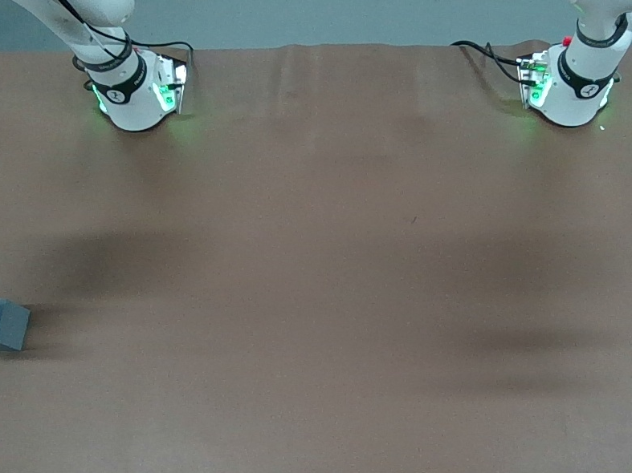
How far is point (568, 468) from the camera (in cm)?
99.9
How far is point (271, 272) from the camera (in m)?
1.163
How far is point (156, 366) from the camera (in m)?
1.089
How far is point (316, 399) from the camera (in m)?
1.057
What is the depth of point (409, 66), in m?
1.335
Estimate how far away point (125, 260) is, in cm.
117.7
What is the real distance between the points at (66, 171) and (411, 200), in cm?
81.9
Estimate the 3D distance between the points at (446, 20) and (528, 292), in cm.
182.5
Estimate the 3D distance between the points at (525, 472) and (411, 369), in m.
0.286
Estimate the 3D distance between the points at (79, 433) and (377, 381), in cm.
59.7
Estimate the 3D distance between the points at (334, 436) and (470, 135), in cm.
77.4
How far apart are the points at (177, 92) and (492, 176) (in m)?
0.805
